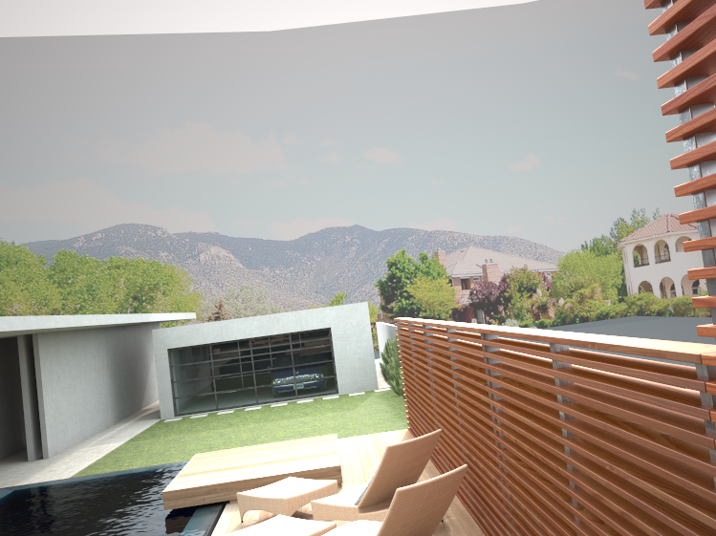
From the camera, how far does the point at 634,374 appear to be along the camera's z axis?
123 inches

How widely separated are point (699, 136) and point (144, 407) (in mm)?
31035

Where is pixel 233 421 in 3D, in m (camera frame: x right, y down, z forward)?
(-3.35, 4.16, 23.38)

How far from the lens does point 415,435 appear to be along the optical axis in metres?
12.5

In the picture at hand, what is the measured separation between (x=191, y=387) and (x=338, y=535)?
2156 centimetres

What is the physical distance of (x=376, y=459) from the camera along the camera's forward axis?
11200 millimetres

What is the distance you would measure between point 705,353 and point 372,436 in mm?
10930

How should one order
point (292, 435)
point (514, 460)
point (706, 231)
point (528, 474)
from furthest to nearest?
point (292, 435), point (514, 460), point (528, 474), point (706, 231)

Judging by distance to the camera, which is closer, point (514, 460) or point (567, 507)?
point (567, 507)

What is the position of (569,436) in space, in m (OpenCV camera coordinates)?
(1.07, 0.85, 4.29)

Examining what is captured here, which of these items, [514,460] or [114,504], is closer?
[514,460]

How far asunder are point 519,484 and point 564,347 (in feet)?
5.44

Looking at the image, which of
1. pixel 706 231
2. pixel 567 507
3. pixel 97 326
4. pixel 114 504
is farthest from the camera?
pixel 97 326

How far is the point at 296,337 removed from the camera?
27.2 metres

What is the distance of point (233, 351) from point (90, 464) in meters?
8.69

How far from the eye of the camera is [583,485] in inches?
157

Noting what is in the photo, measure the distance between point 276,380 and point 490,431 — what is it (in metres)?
21.2

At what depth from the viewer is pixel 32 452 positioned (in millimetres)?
20725

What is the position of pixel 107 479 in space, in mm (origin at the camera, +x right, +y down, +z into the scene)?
(-3615, 3048, 12620)

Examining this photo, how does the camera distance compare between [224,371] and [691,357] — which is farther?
[224,371]

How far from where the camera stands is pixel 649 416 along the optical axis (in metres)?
3.07

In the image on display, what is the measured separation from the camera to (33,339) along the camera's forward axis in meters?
20.8

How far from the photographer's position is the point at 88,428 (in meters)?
24.2
